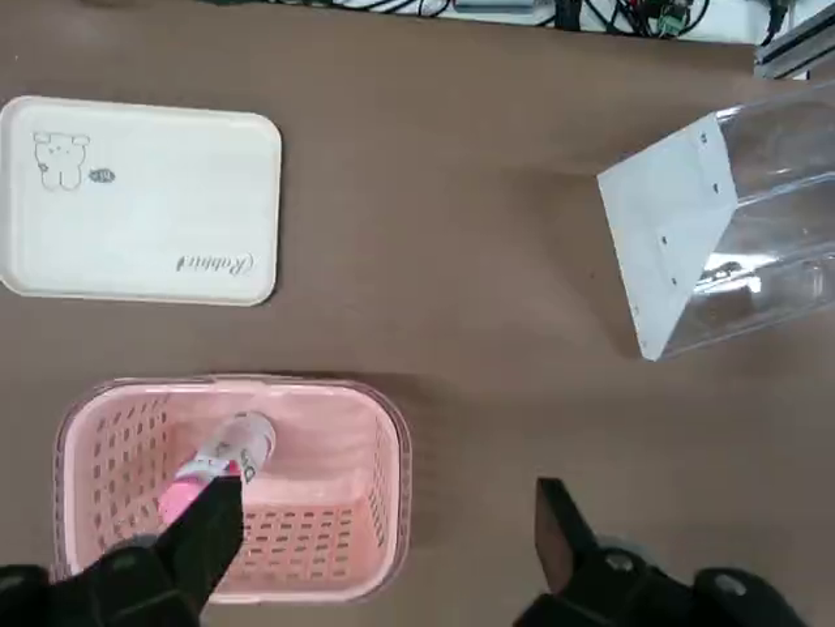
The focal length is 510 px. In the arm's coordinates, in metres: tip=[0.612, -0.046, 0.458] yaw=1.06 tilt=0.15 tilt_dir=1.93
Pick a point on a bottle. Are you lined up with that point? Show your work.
Bottle: pixel (242, 443)
Spot straight below the gripper: (384, 356)
Error right in the image ≈ -0.141 m
Error up in the image ≈ -0.074 m
Image right, in the arm's axes = (cos(yaw), sin(yaw)) = (cos(1.06), sin(1.06)) = (0.489, 0.872)
Image up, in the arm's axes = (-sin(yaw), cos(yaw)) = (-0.872, 0.489)
Move = error right × image right + error up × image up = -0.141 × (0.489, 0.872) + (-0.074) × (-0.872, 0.489) = (-0.004, -0.159) m
Target = tip + move = (0.612, -0.046) + (-0.004, -0.159) = (0.608, -0.205) m
Length of the move = √((-0.004)² + (-0.159)²) = 0.159 m
Lined up (within 0.02 m)? 0.159 ≥ 0.02, so no
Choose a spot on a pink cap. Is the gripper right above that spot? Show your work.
Pink cap: pixel (172, 503)
Spot straight below the gripper: (384, 356)
Error right in the image ≈ -0.167 m
Error up in the image ≈ -0.095 m
Image right, in the arm's axes = (cos(yaw), sin(yaw)) = (cos(1.06), sin(1.06)) = (0.489, 0.872)
Image up, in the arm's axes = (-sin(yaw), cos(yaw)) = (-0.872, 0.489)
Move = error right × image right + error up × image up = -0.167 × (0.489, 0.872) + (-0.095) × (-0.872, 0.489) = (0.001, -0.192) m
Target = tip + move = (0.612, -0.046) + (0.001, -0.192) = (0.613, -0.238) m
Length of the move = √(0.001² + (-0.192)²) = 0.192 m
Lined up (within 0.02 m)? 0.192 ≥ 0.02, so no
